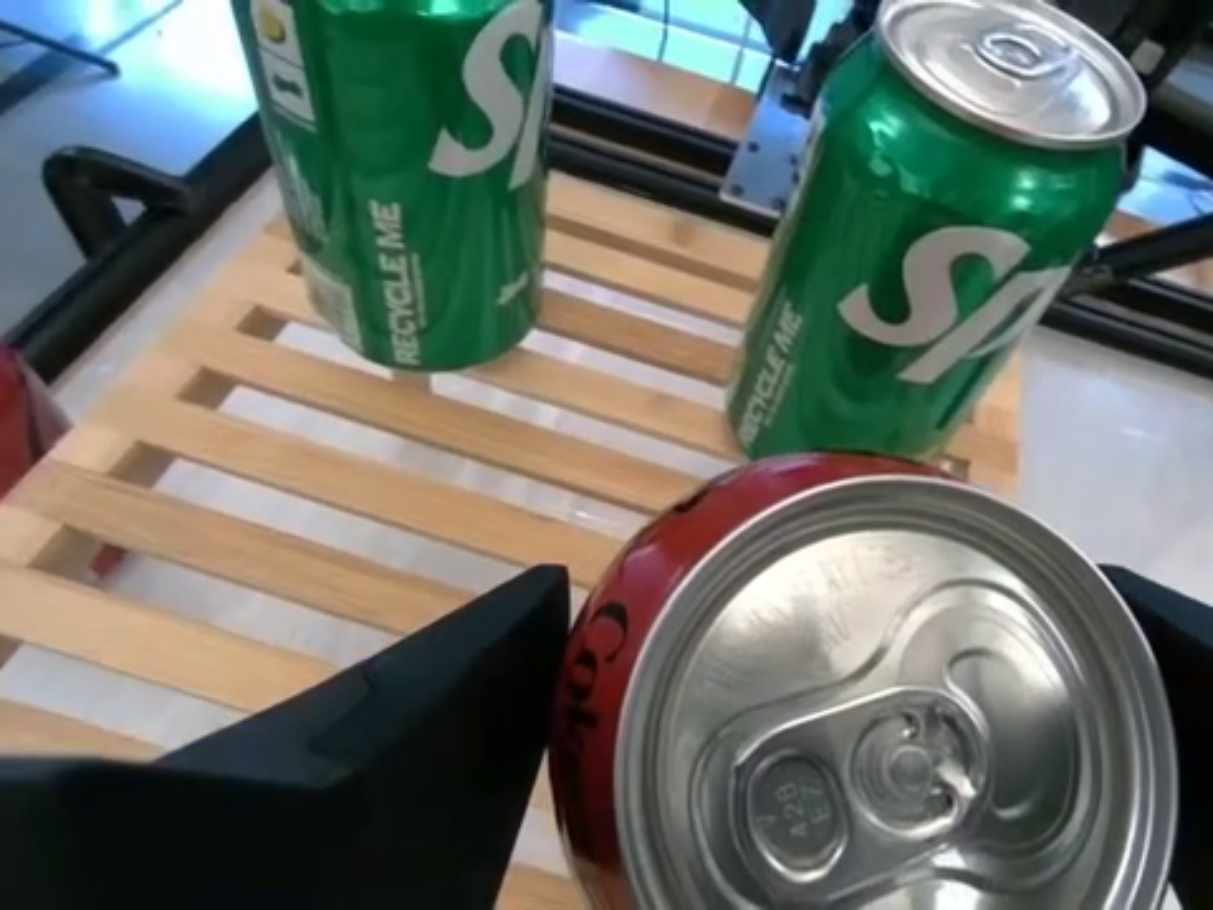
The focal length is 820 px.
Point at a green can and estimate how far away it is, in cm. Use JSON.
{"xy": [979, 99], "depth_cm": 14.0}
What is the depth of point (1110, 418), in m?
0.54
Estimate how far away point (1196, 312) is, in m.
0.59
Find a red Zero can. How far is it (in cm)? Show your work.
Pixel: (862, 703)
Opposite edges: (559, 682), (1158, 682)
Size in pixels = 1158 - 559 = 599 px
Actual size: about 6.2 cm
Distance = focal length * actual size / size in pixels = 820 * 6.2 / 599 = 8.5 cm
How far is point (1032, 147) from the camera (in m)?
0.14
